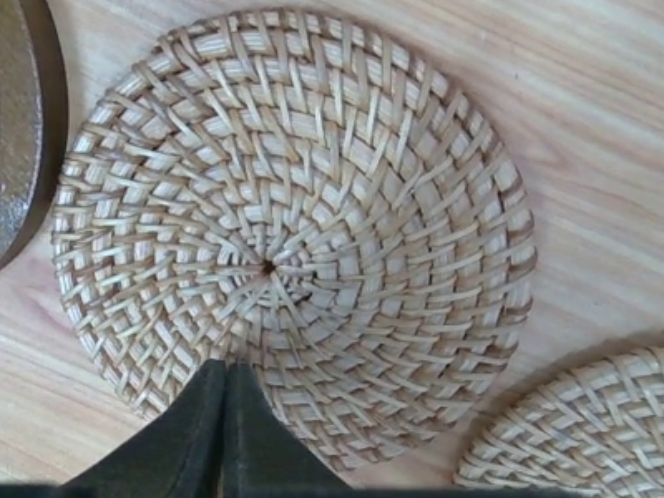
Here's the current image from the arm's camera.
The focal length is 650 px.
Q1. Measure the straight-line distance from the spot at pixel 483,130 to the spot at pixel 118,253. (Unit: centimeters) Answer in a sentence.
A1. Measured point to point, the spot at pixel 483,130 and the spot at pixel 118,253 are 8.2 cm apart.

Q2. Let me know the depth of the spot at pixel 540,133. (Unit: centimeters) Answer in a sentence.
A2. From the viewpoint of this photo, the spot at pixel 540,133 is 13.3 cm away.

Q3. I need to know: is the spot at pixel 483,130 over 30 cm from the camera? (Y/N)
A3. N

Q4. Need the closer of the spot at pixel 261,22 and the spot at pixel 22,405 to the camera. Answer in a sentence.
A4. In this photo, of the spot at pixel 261,22 and the spot at pixel 22,405, the one closer to the camera is the spot at pixel 261,22.

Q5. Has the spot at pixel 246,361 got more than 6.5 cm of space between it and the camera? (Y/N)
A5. Y

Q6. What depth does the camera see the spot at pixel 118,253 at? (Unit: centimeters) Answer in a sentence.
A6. The camera is separated from the spot at pixel 118,253 by 14.4 cm.

